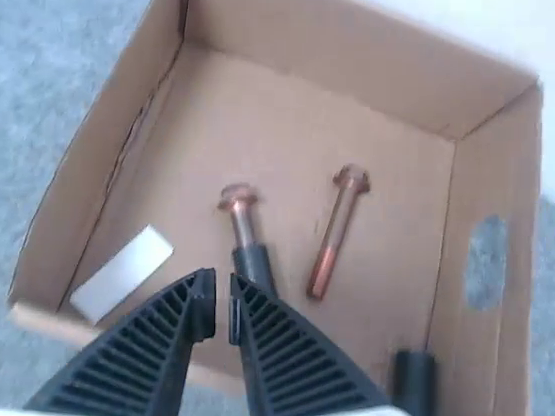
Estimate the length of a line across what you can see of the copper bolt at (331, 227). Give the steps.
Physical span ≈ 7.0 cm
Edge pixels: (307, 287), (358, 166)
Span in pixels = sqrt((358 - 307)^2 + (287 - 166)^2) = 131 px
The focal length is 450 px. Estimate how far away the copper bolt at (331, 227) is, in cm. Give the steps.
Distance = focal length * physical span / span in pixels = 450 * 7.0 / 131 = 24.0 cm
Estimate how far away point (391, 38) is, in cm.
23.1
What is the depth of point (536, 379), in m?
0.246
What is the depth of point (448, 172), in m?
0.274
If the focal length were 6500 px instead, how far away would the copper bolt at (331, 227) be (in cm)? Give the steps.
Distance = focal length * physical span / span in pixels = 6500 * 7.0 / 131 = 347.3 cm
